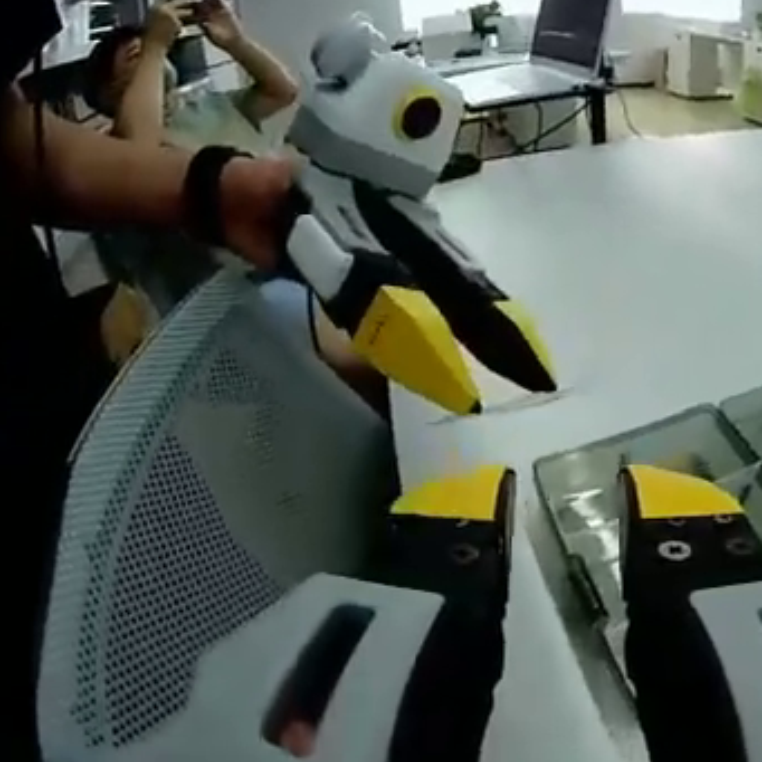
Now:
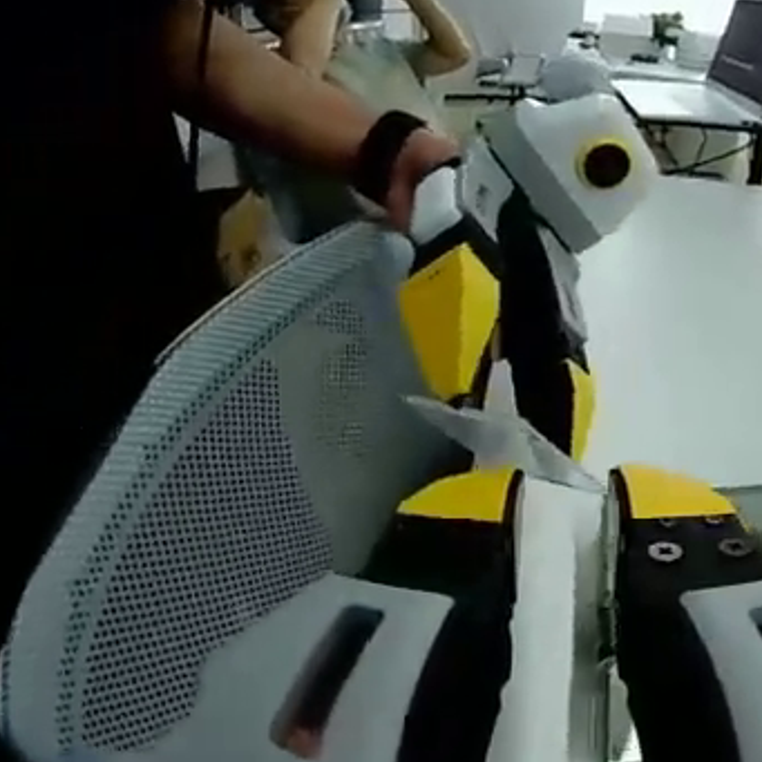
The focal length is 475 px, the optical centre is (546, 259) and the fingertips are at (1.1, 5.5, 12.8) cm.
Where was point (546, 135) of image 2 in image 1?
[354, 119]
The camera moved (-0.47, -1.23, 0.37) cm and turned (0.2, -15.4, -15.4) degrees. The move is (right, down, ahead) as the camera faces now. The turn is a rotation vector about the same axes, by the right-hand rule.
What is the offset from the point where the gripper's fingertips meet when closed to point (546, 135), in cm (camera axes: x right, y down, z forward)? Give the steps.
Match in image 1: (354, 119)
Lens distortion: too large to triangulate
Depth ≈ 21.3 cm
Right of the camera = (x - centre x) * depth / focal length = (546 - 546) * 21.3 / 475 = 0.0 cm
Down from the camera = (y - centre y) * depth / focal length = (135 - 259) * 21.3 / 475 = -5.6 cm
Offset = (right, down, depth) - fingertips = (0.0, -5.6, 21.3) - (1.1, 5.5, 12.8) = (-1.1, -11.1, 8.5) cm
Between the fingers? no
